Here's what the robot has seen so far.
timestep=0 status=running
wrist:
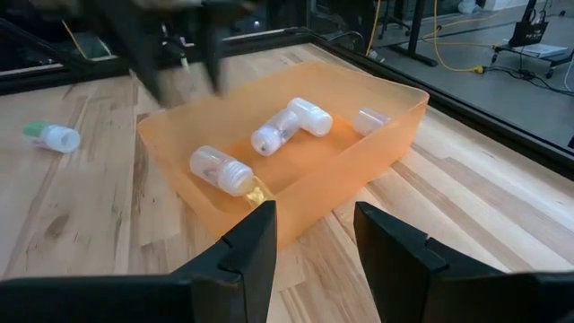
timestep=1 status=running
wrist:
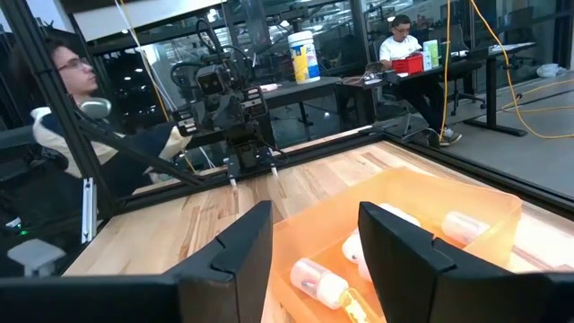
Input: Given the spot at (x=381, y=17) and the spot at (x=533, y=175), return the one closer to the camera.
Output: spot at (x=533, y=175)
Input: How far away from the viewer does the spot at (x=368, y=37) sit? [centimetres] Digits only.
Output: 373.0
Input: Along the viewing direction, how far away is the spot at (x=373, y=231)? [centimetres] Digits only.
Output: 9.0
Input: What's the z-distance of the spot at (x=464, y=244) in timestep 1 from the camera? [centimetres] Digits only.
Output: 34.1
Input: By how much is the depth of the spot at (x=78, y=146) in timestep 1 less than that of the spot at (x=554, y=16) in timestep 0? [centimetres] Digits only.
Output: 314.9
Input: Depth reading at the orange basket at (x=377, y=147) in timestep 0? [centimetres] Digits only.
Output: 27.0
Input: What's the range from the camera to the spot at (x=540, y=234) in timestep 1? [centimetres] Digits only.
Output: 33.7
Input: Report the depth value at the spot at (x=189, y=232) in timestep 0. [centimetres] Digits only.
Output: 25.6
